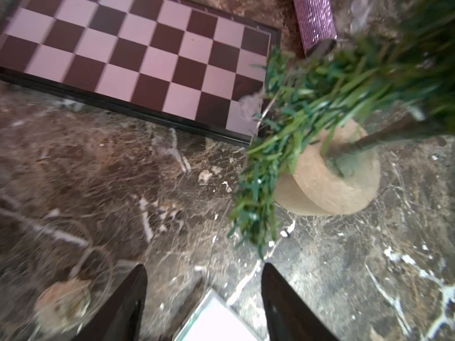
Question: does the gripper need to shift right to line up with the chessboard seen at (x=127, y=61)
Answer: no

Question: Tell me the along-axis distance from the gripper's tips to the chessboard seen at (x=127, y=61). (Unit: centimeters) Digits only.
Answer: 15.2

